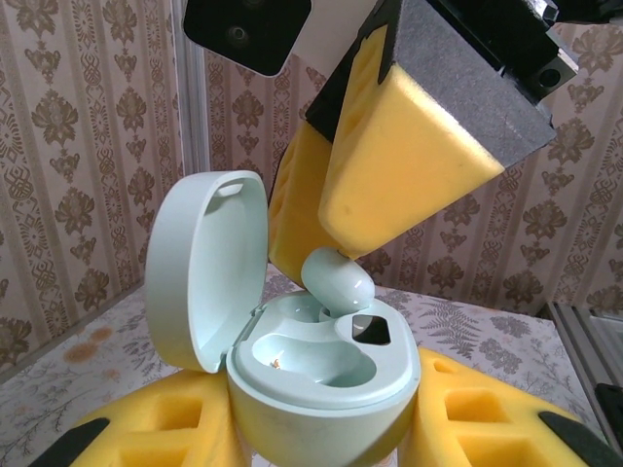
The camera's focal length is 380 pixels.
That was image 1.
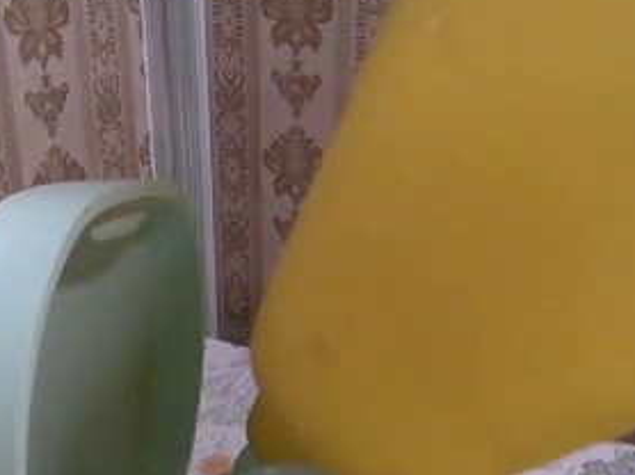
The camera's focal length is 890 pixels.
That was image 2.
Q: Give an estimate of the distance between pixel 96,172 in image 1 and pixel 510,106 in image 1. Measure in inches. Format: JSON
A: {"estimate_in": 25.0}
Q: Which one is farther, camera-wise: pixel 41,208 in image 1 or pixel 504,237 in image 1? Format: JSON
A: {"estimate": "pixel 504,237 in image 1"}
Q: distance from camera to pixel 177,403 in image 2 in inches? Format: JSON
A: {"estimate_in": 4.3}
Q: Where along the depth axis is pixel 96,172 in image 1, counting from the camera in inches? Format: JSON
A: {"estimate_in": 23.2}
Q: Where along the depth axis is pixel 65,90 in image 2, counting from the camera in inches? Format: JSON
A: {"estimate_in": 28.7}
